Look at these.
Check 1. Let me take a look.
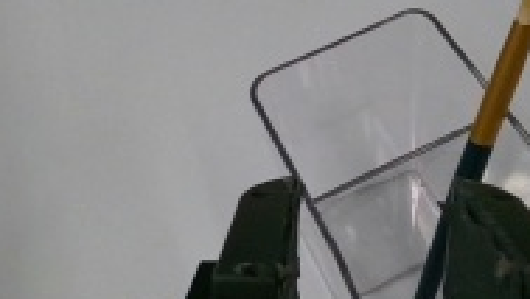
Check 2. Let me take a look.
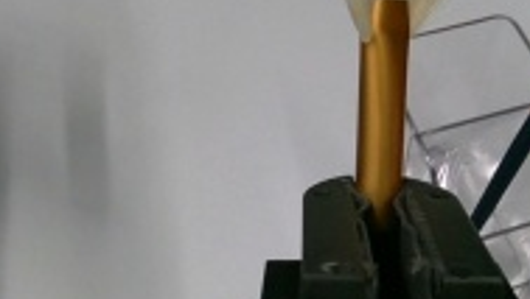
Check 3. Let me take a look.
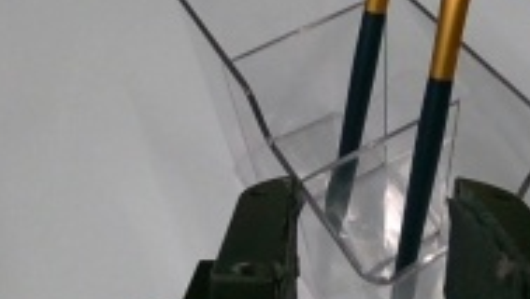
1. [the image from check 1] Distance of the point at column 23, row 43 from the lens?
roughly 35.9 centimeters
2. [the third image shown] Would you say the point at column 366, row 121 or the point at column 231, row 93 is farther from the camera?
the point at column 366, row 121
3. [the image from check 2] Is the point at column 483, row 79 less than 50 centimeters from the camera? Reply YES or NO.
YES
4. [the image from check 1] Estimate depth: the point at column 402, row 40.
roughly 19.4 centimeters
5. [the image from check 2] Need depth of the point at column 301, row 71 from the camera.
roughly 37.4 centimeters
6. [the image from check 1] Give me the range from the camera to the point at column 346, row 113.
roughly 20.4 centimeters
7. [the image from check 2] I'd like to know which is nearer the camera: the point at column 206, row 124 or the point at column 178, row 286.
the point at column 178, row 286
